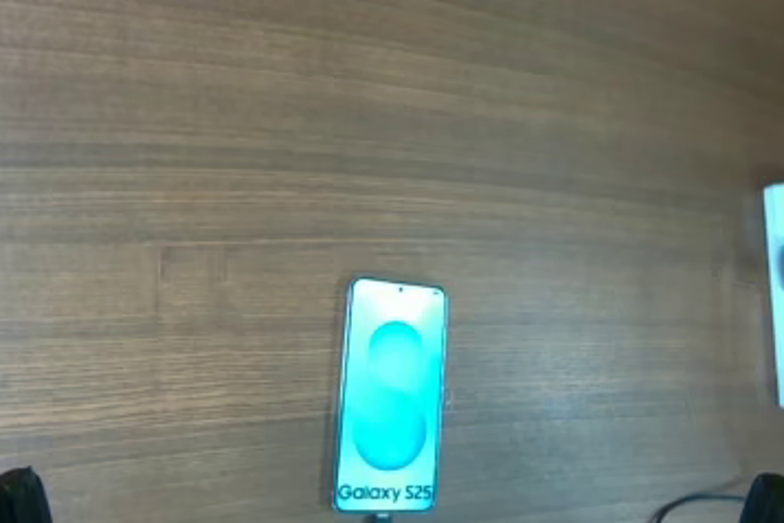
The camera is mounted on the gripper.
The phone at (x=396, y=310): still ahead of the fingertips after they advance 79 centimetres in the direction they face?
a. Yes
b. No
b
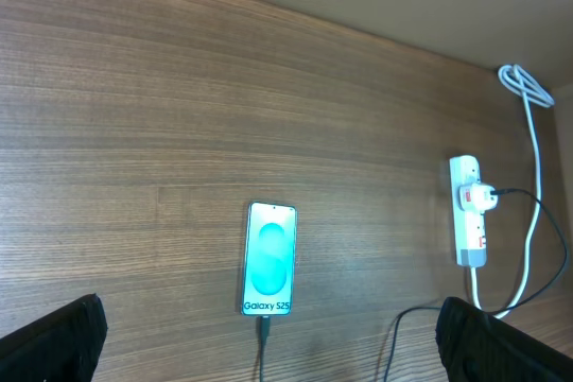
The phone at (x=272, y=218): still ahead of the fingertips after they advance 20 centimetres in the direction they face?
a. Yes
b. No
a
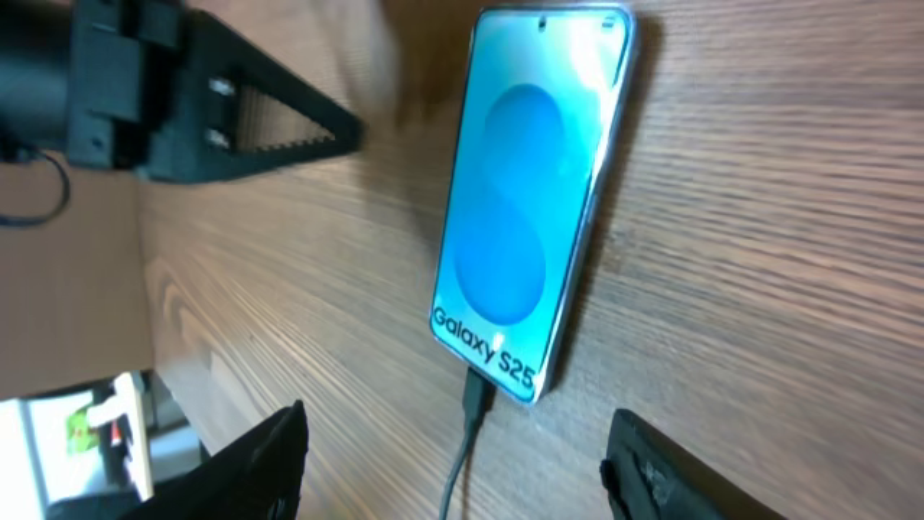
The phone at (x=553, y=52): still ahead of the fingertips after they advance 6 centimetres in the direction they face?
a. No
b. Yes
b
